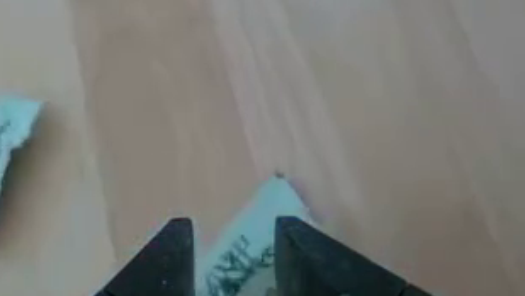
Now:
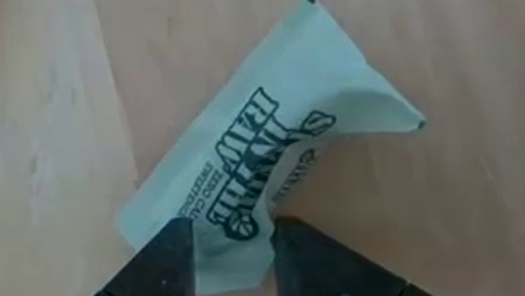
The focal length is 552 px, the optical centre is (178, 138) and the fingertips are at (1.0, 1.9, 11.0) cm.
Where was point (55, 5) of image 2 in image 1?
[76, 186]
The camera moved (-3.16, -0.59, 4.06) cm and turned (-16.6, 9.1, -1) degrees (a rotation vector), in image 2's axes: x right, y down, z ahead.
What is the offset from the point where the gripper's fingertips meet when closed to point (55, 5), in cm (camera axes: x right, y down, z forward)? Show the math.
Same point in image 1: (76, 186)
Lens distortion: small
Without the rotation = (76, 186) rotated by (16.6, -9.1, 1) degrees = (-21, 20)
Disparity in x = -21 - 55 = -76 px
Pixels from centre = -21 - 178 = -199 px
Depth = (focal length * move right - pixels from centre * move ahead) / disparity = (552 * (-3.16) - (-199) * 4.06) / (-76) = (-1744.32 - (-807.94)) / (-76) = -936.38 / (-76) = 12.3 cm
Right of the camera = (x - centre x) * depth / focal length = (55 - 178) * 12.3 / 552 = -2.7 cm
Down from the camera = (y - centre y) * depth / focal length = (5 - 138) * 12.3 / 552 = -3.0 cm
From the fingertips = (right, down, depth) - fingertips = (-2.7, -3.0, 12.3) - (1.0, 1.9, 11.0) = (-3.7, -4.9, 1.3) cm
Between the fingers? no
